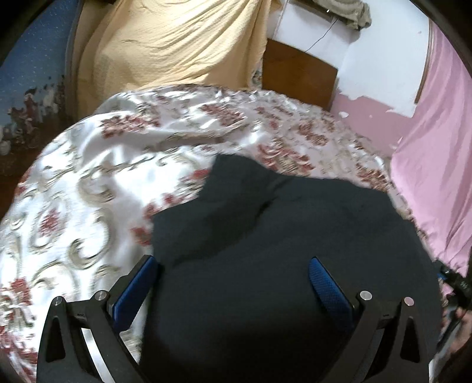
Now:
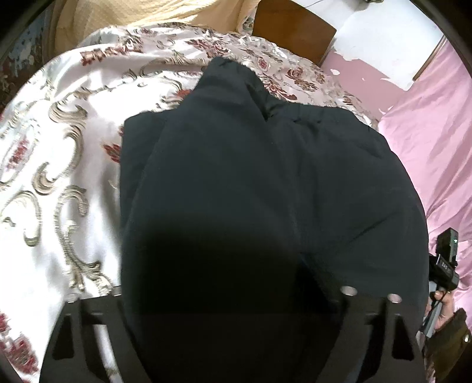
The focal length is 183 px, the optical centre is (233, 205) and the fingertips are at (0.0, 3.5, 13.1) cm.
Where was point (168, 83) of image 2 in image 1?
[184, 162]
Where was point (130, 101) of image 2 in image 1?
[151, 182]
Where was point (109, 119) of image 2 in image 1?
[134, 199]
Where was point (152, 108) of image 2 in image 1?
[172, 191]
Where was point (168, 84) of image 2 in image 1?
[184, 164]
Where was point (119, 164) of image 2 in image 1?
[148, 249]
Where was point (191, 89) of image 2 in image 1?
[206, 169]
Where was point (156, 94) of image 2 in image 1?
[175, 175]
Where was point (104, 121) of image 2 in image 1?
[130, 202]
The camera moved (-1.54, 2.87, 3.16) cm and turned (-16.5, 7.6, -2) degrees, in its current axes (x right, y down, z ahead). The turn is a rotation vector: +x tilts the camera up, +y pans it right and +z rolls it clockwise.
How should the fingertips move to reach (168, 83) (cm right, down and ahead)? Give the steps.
Match in image 1: (184, 162)
Lens distortion: too large to triangulate
Estimated depth: about 21.2 cm
Right of the camera: about -9.7 cm
Down from the camera: about -18.1 cm
From the fingertips = (right, down, depth) - fingertips = (-9.7, -18.1, 21.2) - (0.0, 3.5, 13.1) = (-9.7, -21.6, 8.1) cm
Between the fingers? no
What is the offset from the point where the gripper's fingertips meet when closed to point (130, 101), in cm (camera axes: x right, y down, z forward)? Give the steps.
Match in image 1: (151, 182)
Lens distortion: too large to triangulate
Estimated depth: about 17.7 cm
Right of the camera: about -13.2 cm
Down from the camera: about -13.3 cm
From the fingertips = (right, down, depth) - fingertips = (-13.2, -13.3, 17.7) - (0.0, 3.5, 13.1) = (-13.2, -16.8, 4.6) cm
Between the fingers? no
